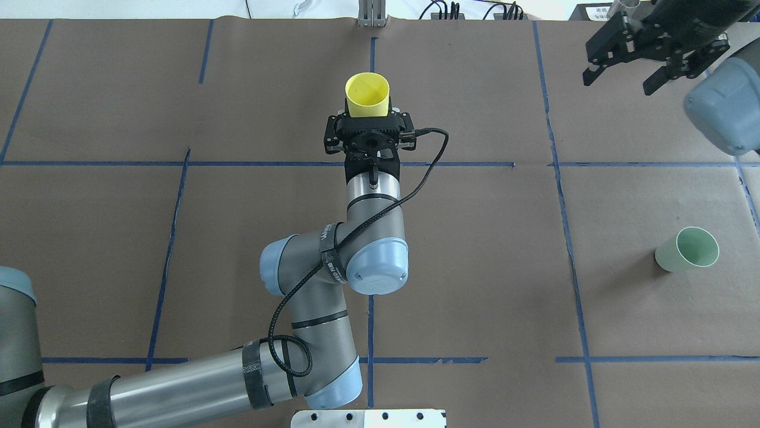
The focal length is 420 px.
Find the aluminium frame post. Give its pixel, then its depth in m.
(371, 13), 0.993 m
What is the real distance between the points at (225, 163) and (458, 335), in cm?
59.7
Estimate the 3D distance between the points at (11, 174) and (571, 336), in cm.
118.4
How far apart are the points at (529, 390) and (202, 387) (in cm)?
54.9
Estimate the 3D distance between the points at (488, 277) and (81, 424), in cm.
65.6
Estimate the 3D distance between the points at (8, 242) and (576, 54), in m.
1.306
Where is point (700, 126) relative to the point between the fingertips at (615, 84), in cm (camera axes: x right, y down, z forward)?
-2.2, 9.5, -18.1
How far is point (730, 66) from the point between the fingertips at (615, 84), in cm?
22.2
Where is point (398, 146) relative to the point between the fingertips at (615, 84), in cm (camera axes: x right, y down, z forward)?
-29.5, 7.4, 6.4
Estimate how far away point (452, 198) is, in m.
0.869
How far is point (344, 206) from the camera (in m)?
0.861
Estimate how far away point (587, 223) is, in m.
0.854
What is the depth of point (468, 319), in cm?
78.5
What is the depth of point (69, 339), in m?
0.763
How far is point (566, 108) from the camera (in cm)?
94.6
